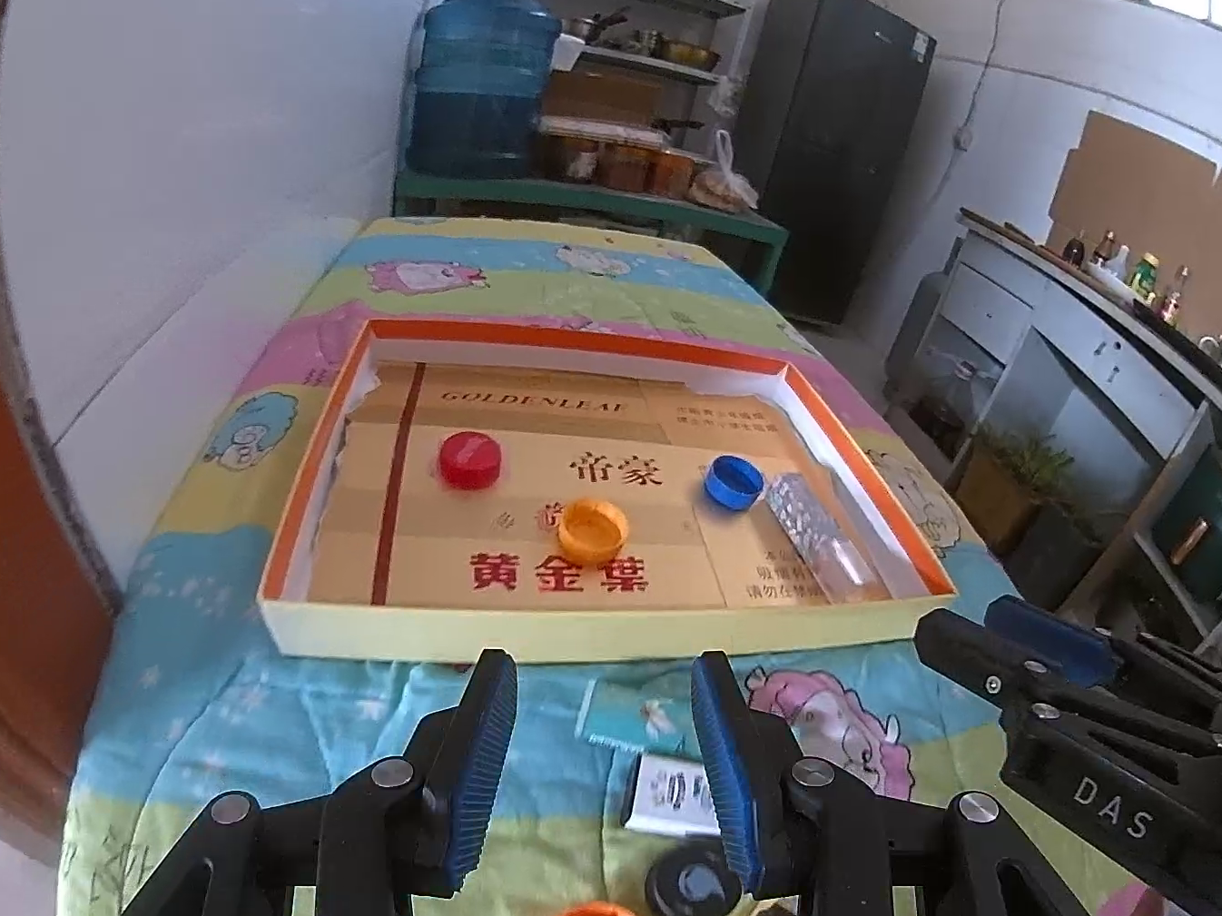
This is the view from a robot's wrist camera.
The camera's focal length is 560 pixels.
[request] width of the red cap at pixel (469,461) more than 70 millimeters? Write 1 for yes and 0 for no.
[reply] 0
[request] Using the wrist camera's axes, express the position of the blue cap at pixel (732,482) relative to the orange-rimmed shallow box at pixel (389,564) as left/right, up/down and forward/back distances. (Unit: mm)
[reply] 160 right, then 39 up, then 80 forward
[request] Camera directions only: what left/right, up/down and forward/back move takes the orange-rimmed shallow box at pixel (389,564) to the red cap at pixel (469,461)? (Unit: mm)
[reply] 27 right, then 46 up, then 34 forward
